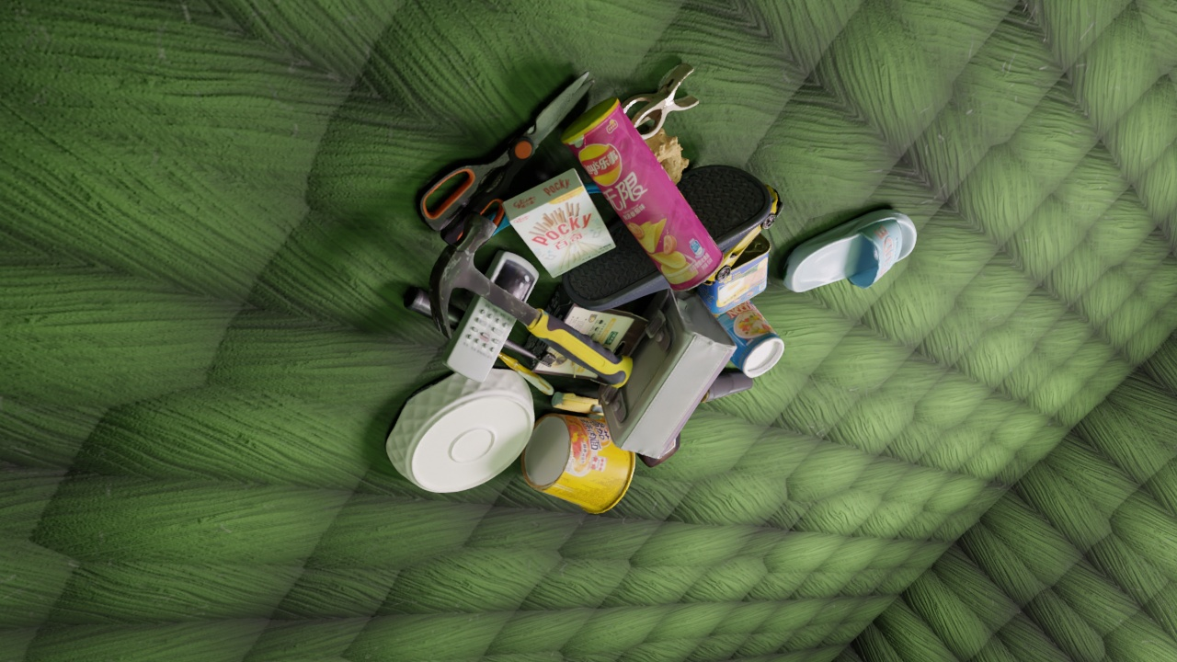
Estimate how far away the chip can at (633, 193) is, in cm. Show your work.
Opposite edges: (585, 113), (701, 282)
Real span across the view ≈ 21.9 cm
Span in the image = √((701 - 585)² + (282 - 113)²) = 205 px
Focal length ≈ 840 px
Depth = focal length · real span / span in the image = 840 · 21.9 / 205 = 89.7 cm
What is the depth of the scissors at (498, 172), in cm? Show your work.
Opposite edges: (421, 218), (593, 83)
Real span across the view ≈ 22.8 cm
Span in the image = √((593 - 421)² + (218 - 83)²) = 219 px
Depth = focal length · real span / span in the image = 840 · 22.8 / 219 = 87.5 cm
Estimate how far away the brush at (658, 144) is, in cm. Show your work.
Opposite edges: (498, 232), (675, 137)
Real span across the view ≈ 22.4 cm
Span in the image = √((675 - 498)² + (232 - 137)²) = 201 px
Depth = focal length · real span / span in the image = 840 · 22.4 / 201 = 93.6 cm
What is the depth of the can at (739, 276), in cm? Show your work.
Opposite edges: (703, 303), (770, 244)
Real span across the view ≈ 12.1 cm
Span in the image = √((770 - 703)² + (303 - 244)²) = 89 px
Depth = focal length · real span / span in the image = 840 · 12.1 / 89 = 114.2 cm
